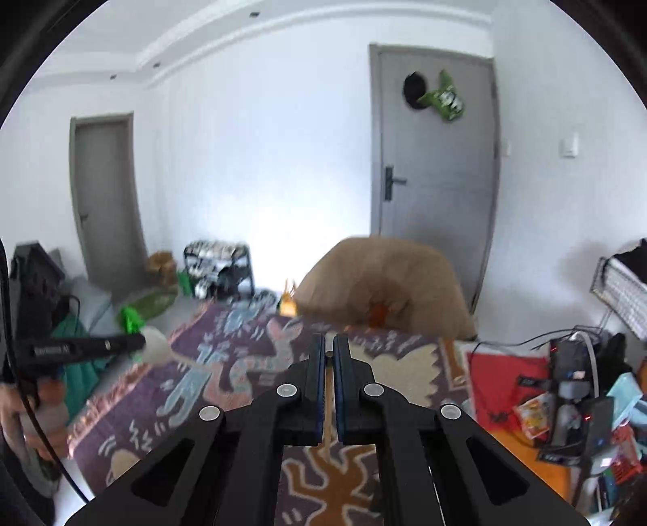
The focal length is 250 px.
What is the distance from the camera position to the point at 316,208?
1.767 metres

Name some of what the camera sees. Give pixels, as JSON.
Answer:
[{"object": "thin wooden stick", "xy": [328, 409]}]

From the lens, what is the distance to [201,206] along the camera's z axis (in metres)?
2.039

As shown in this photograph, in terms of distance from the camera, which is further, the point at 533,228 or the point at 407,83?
the point at 407,83

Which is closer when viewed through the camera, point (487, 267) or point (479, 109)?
point (479, 109)

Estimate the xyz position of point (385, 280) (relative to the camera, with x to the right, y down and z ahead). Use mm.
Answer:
(175, 5, 739)

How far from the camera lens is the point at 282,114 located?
4.972 feet

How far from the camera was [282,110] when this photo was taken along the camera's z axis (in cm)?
150.1

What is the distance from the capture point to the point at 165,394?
38.7 cm

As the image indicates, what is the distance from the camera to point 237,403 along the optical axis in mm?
395

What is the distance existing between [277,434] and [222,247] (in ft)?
6.879

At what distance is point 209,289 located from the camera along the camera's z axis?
2.113 metres

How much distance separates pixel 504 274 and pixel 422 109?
1.153 metres

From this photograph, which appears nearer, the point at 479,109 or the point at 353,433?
the point at 353,433

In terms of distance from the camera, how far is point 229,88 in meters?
1.492

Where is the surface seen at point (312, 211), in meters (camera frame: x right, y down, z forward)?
(-0.107, -0.495, 1.780)

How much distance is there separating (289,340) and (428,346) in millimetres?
326

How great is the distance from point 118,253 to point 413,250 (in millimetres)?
2769
